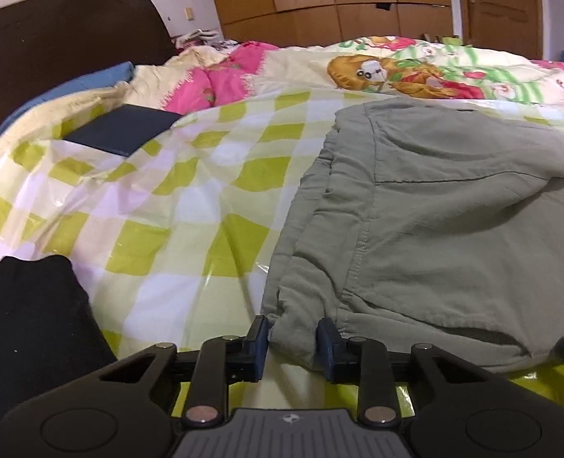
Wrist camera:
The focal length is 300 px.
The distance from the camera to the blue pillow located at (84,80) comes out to 53.8 centimetres.
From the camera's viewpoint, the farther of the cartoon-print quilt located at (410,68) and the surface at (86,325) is the cartoon-print quilt located at (410,68).
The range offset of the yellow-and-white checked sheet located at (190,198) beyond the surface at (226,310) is 9.7 centimetres.
